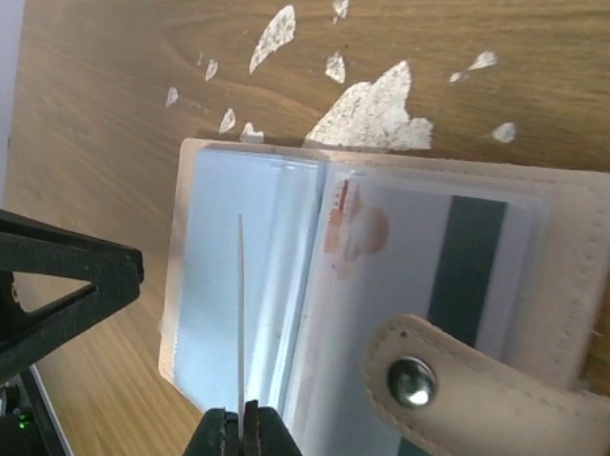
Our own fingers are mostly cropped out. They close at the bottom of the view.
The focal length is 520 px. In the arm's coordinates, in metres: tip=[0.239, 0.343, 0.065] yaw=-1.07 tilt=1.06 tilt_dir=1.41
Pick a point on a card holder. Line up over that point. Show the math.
Card holder: pixel (562, 216)
Spot straight below the gripper: (420, 406)
Offset right in the picture ≈ 0.036 m
Offset up in the picture ≈ 0.042 m
Picture right, in the arm's axes = (cos(yaw), sin(yaw)) = (cos(-1.07), sin(-1.07)) = (0.480, -0.877)
Picture up, in the arm's axes = (-sin(yaw), cos(yaw)) = (0.877, 0.480)
Move = offset right × picture right + offset up × picture up = 0.036 × (0.480, -0.877) + 0.042 × (0.877, 0.480) = (0.054, -0.011) m
New position = tip + move = (0.239, 0.343) + (0.054, -0.011) = (0.293, 0.332) m
Length of the move = √(0.054² + (-0.011)²) = 0.055 m
Already lined up (within 0.02 m)? 0.055 ≥ 0.02, so no
